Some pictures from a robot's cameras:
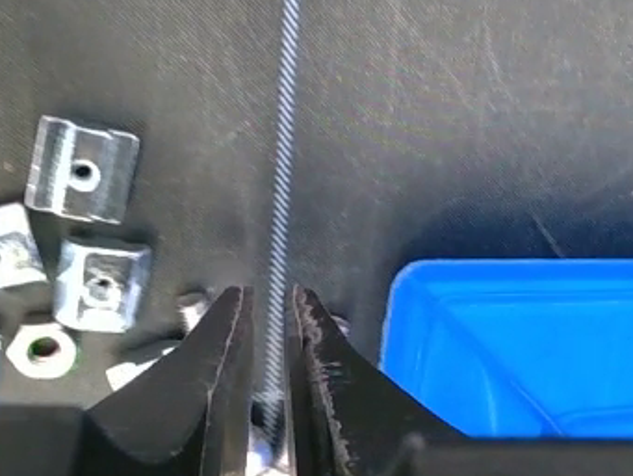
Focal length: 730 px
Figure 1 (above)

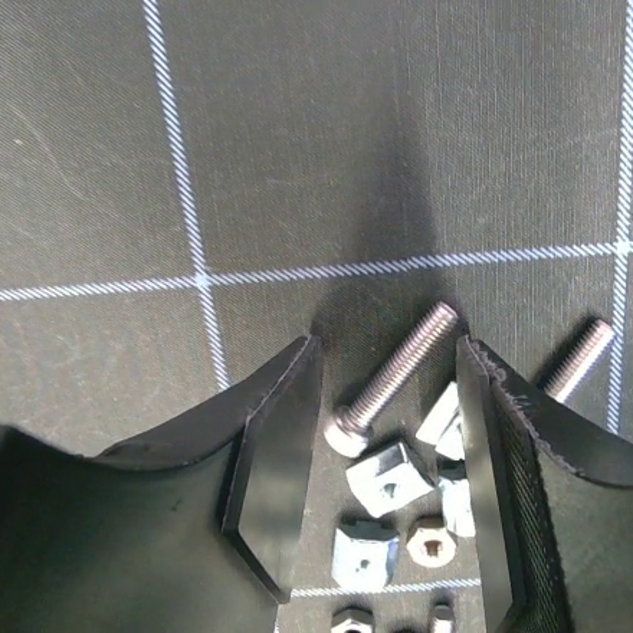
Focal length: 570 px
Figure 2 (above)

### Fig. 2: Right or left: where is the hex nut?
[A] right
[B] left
A

